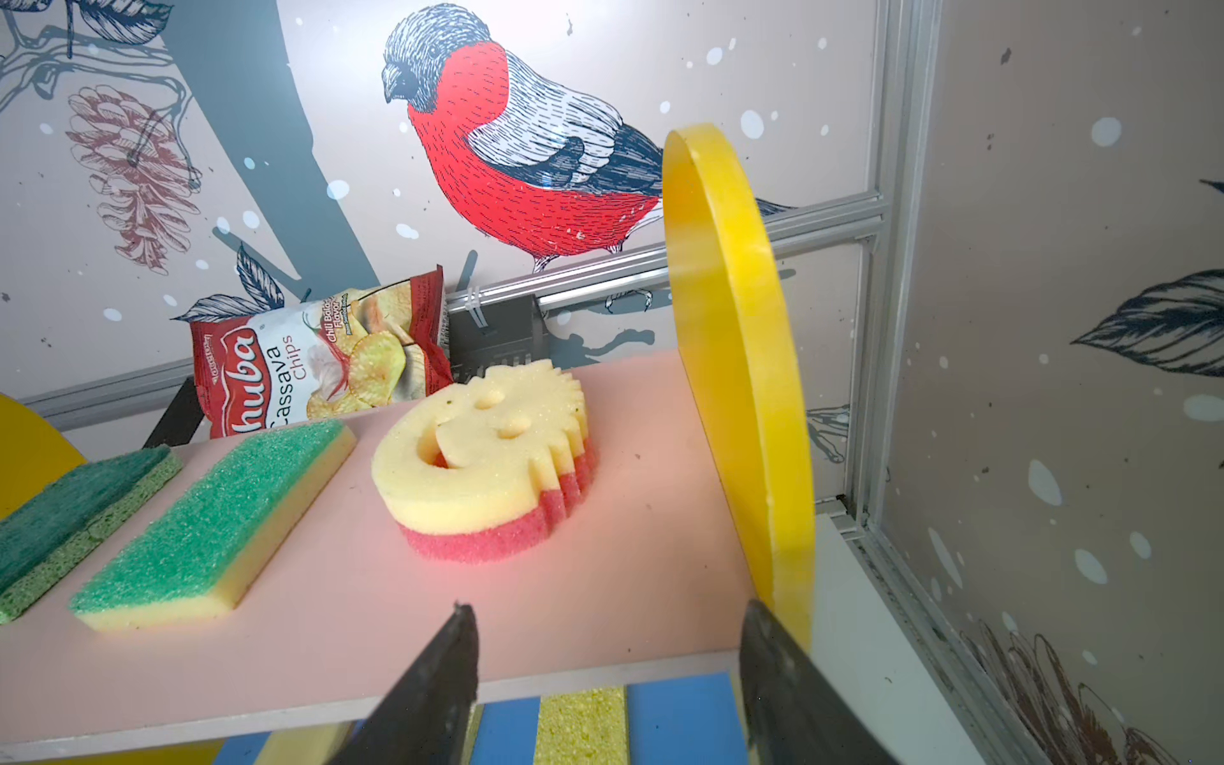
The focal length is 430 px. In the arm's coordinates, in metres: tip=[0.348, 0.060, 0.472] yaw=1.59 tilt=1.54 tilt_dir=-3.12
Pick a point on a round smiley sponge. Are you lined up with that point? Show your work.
Round smiley sponge: pixel (486, 456)
Going straight down, the gripper lands at: (641, 755)
Gap right in the picture ≈ -0.054 m
Gap up in the picture ≈ 0.089 m
Picture right, in the arm's axes = (cos(yaw), sin(yaw)) = (cos(1.59), sin(1.59)) = (-0.019, 1.000)
Picture up, in the arm's axes = (-sin(yaw), cos(yaw)) = (-1.000, -0.019)
Move = gap right × picture right + gap up × picture up = -0.054 × (-0.019, 1.000) + 0.089 × (-1.000, -0.019) = (-0.088, -0.056) m
Goal = tip + move = (0.348, 0.060) + (-0.088, -0.056) = (0.260, 0.004) m
Distance to move = √((-0.088)² + (-0.056)²) = 0.104 m
Lined up (within 0.02 m)? 0.104 ≥ 0.02, so no
